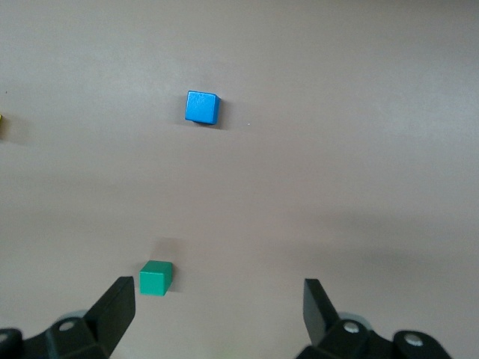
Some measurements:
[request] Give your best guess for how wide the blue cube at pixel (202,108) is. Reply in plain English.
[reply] Maybe 6.0 centimetres.
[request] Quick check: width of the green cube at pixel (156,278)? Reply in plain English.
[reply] I'd put it at 6.3 centimetres.
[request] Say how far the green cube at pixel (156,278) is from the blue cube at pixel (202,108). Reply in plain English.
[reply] They're about 33.2 centimetres apart.
